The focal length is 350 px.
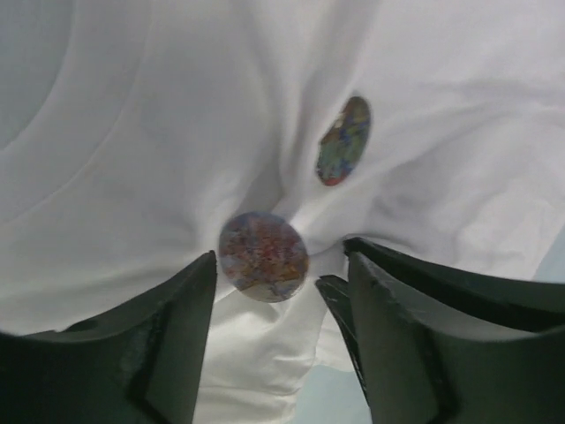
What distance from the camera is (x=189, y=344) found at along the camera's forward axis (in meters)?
0.101

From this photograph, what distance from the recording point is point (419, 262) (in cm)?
19.5

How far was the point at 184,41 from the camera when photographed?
0.396 ft

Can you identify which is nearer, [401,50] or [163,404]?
[163,404]

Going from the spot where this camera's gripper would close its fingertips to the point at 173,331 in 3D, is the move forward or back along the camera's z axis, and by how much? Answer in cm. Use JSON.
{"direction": "back", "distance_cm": 6.3}

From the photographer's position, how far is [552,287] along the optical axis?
6.73 inches

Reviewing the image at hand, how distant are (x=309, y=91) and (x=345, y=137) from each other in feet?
0.102

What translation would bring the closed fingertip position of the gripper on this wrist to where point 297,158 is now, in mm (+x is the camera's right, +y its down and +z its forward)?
(8, -44, 11)

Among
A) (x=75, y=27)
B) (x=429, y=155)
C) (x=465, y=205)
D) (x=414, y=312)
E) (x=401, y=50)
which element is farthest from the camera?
(x=465, y=205)

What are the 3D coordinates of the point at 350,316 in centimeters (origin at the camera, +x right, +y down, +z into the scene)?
(3.5, 5.5, 18.5)

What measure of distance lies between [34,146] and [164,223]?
5.3cm

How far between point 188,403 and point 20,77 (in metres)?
0.107

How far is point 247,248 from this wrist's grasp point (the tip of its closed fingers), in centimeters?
1.5

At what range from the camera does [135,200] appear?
0.134 meters

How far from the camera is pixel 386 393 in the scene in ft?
0.293

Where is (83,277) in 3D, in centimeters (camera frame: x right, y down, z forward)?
(-8.0, 2.5, 13.5)

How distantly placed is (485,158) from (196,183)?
23.8 centimetres

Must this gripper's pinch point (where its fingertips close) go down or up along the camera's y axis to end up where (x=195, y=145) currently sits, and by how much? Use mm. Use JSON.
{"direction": "up", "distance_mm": 46}

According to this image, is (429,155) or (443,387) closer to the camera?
(443,387)

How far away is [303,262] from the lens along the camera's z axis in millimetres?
155

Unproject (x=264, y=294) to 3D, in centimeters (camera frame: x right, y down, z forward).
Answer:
(-0.9, 3.5, 15.3)

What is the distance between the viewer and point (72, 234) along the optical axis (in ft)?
0.412

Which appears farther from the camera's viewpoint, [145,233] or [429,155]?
[429,155]

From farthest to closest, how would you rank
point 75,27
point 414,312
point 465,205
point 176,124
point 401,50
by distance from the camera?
1. point 465,205
2. point 401,50
3. point 176,124
4. point 75,27
5. point 414,312

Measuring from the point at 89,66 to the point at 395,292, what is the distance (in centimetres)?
11.6

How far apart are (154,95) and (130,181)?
33 mm

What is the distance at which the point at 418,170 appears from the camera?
0.759ft
